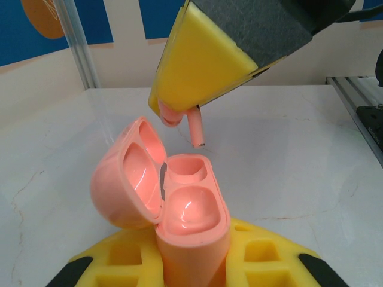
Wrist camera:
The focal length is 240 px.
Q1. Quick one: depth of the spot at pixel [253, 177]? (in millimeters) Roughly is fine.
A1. ~302 millimetres.

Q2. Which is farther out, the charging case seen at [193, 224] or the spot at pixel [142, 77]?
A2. The spot at pixel [142, 77].

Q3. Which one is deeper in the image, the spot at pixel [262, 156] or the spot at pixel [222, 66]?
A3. The spot at pixel [262, 156].

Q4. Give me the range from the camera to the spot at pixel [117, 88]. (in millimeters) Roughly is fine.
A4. ~727 millimetres.

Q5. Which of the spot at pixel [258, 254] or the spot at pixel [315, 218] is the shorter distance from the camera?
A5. The spot at pixel [258, 254].

